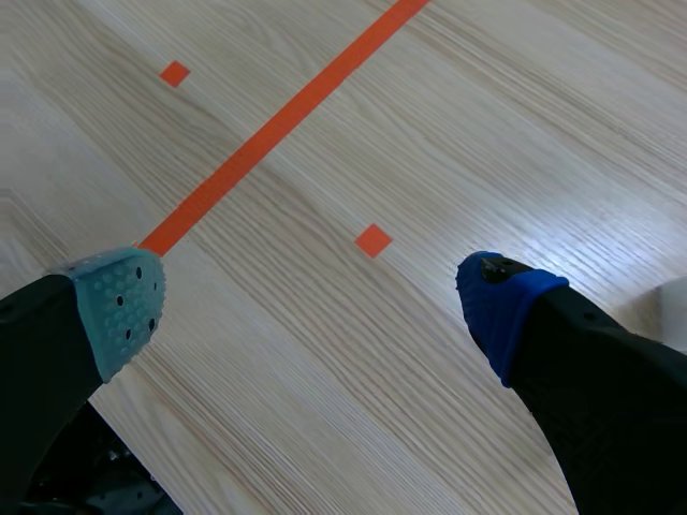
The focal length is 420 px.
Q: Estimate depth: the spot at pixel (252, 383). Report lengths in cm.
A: 27.9
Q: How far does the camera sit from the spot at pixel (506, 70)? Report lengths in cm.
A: 33.5
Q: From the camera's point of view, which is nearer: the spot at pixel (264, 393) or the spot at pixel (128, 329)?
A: spot at pixel (128, 329)
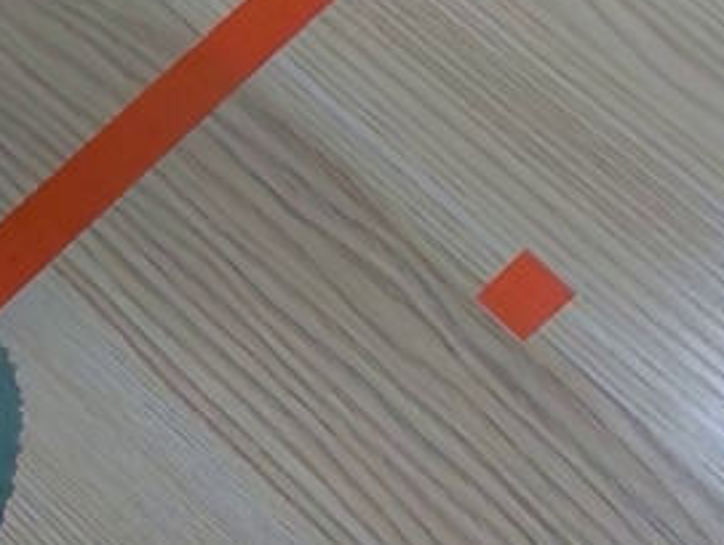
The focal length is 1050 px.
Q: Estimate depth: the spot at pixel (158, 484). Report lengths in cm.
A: 28.9
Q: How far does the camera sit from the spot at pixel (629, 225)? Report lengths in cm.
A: 29.8
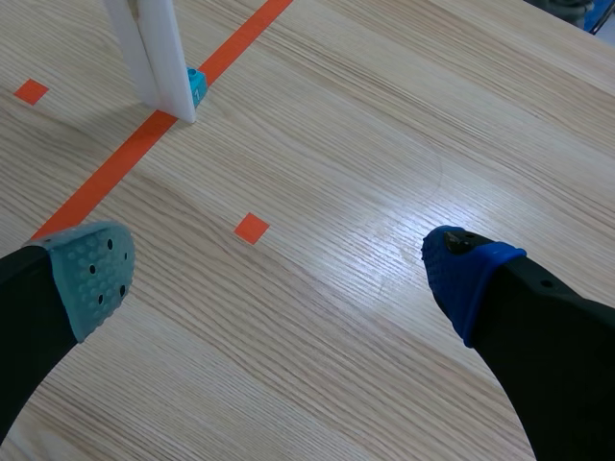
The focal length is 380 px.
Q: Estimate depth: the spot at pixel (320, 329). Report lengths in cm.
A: 27.2
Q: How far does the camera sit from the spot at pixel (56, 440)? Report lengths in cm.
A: 22.6
